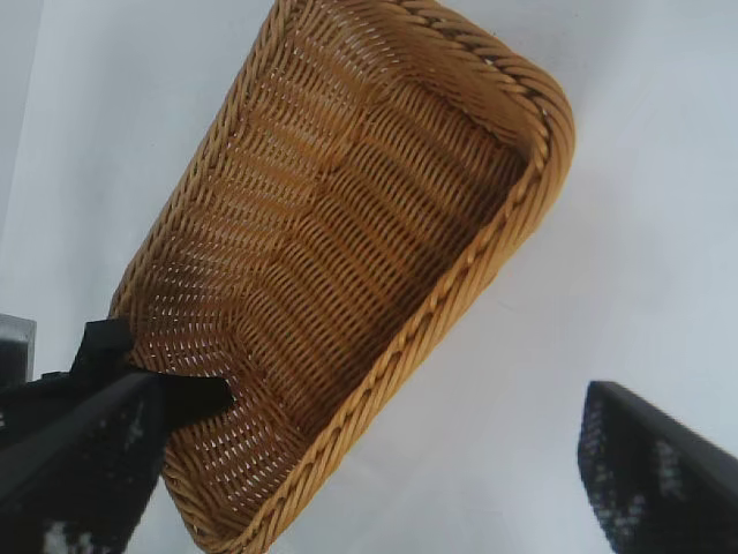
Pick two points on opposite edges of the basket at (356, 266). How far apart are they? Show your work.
Real span ≈ 27.6 cm
Edge pixels: (164, 477), (468, 21)
Span in the image = √((468 − 164)² + (477 − 21)²) = 548 px
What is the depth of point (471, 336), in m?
0.32
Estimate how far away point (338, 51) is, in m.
0.34
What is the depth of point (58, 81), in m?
0.61
